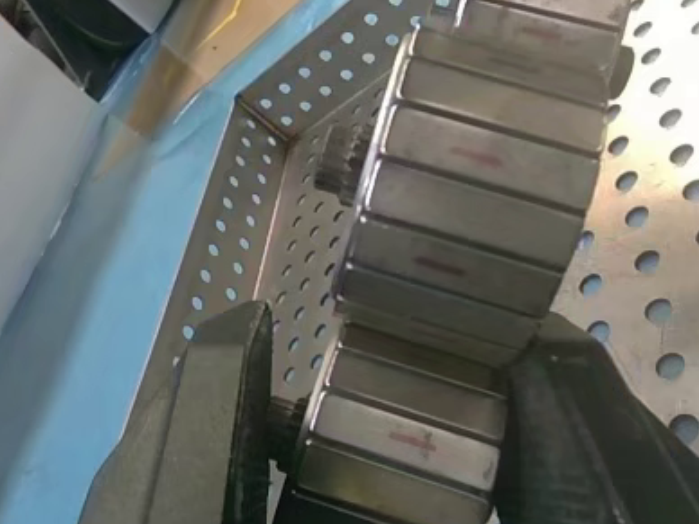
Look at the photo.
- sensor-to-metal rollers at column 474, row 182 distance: 7 cm
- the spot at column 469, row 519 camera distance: 8 cm
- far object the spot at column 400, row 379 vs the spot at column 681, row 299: the spot at column 681, row 299
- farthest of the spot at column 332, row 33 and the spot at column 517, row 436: the spot at column 332, row 33
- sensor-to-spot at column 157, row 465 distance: 6 cm
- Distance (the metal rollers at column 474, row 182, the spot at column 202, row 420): 4 cm
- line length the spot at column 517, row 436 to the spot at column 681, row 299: 10 cm
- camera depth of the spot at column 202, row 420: 7 cm
